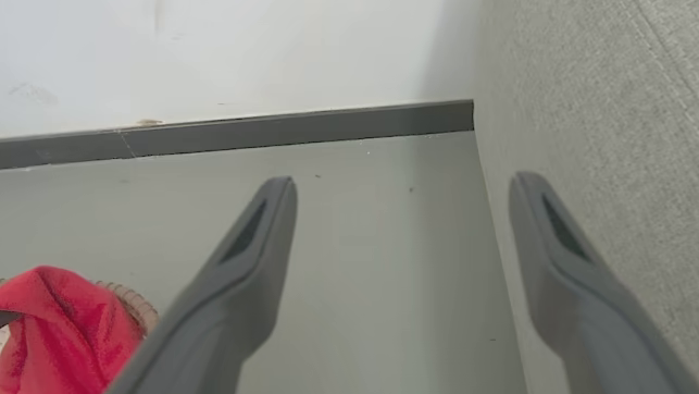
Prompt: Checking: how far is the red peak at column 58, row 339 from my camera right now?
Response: approx. 29.2 centimeters

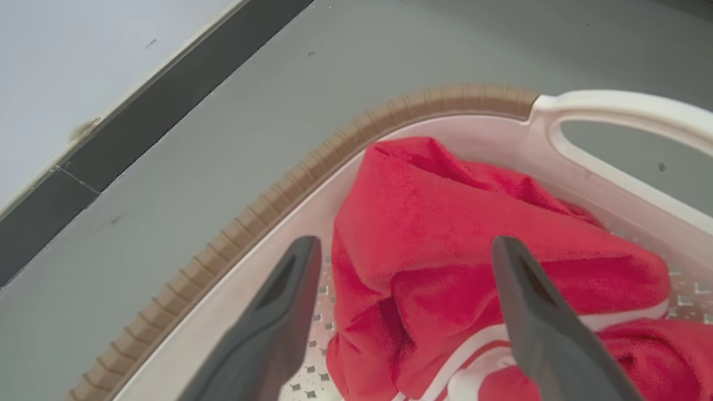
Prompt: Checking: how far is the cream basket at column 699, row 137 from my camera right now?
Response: approx. 11.2 centimeters

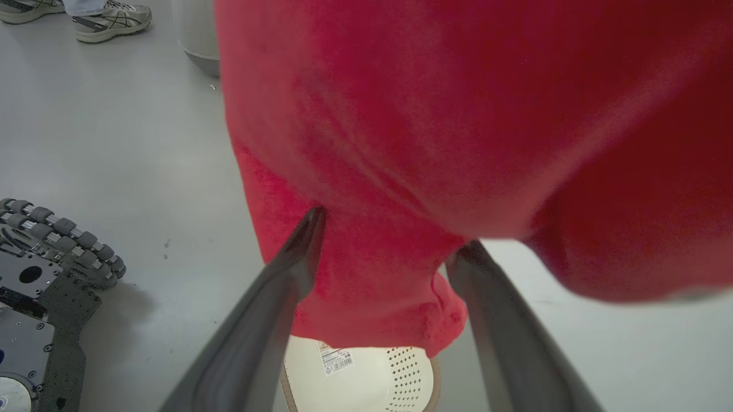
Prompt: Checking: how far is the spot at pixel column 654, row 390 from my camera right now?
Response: approx. 36.6 centimeters

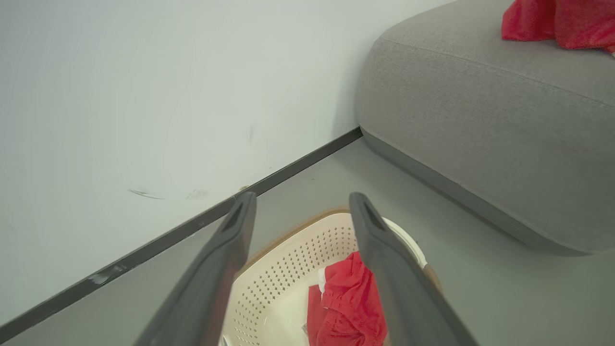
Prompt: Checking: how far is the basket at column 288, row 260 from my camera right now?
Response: approx. 40.2 centimeters

